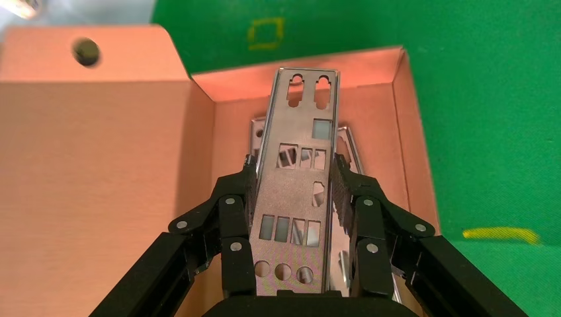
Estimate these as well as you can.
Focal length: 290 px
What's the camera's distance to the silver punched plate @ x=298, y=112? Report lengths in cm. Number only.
19.7
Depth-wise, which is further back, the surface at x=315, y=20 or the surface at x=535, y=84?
surface at x=315, y=20
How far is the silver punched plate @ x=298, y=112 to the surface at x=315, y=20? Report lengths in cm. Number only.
19.2
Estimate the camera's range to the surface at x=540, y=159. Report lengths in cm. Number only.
25.1
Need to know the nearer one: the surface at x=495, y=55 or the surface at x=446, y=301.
surface at x=446, y=301
